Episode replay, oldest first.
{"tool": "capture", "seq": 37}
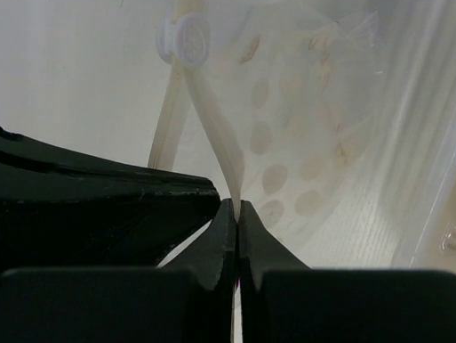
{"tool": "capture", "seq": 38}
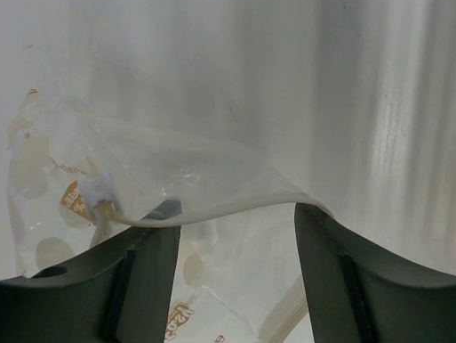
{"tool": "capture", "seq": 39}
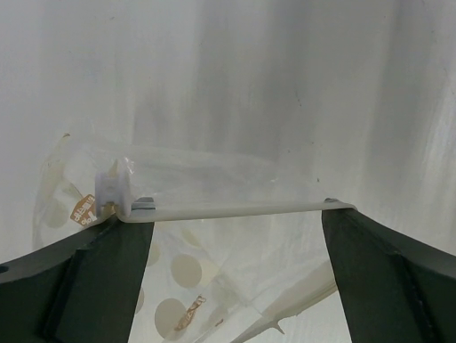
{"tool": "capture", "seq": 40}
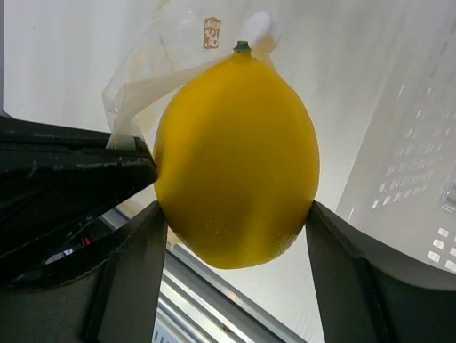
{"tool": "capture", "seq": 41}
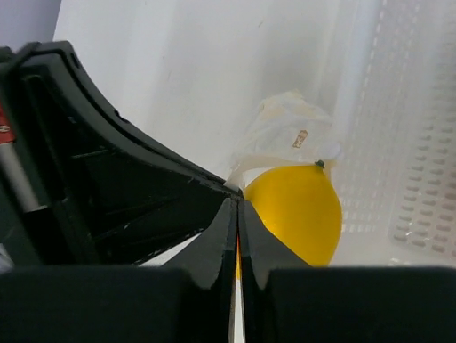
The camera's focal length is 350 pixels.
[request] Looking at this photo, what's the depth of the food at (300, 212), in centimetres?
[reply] ~18.7cm
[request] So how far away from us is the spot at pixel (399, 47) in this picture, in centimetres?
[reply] ~32.8cm
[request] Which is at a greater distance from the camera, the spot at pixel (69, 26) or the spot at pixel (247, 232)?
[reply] the spot at pixel (69, 26)
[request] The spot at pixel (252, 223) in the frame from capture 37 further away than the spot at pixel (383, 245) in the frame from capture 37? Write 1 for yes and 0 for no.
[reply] 0
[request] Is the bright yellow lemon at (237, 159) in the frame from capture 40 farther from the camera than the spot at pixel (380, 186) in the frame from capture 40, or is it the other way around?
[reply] the spot at pixel (380, 186) in the frame from capture 40
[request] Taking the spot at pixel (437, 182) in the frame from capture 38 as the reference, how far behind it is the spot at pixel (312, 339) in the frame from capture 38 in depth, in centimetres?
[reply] ~4.3cm
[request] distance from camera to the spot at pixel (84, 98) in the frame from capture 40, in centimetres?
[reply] ~47.4cm
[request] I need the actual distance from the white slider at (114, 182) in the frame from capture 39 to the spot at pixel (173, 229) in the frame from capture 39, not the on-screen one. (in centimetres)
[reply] ~14.1cm
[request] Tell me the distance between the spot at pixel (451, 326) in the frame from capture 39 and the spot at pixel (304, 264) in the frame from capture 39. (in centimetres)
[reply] ~17.1cm
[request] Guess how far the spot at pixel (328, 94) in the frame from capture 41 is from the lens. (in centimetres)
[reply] ~36.5cm
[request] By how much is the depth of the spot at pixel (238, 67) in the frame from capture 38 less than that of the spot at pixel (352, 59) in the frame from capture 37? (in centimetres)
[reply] 7.0cm
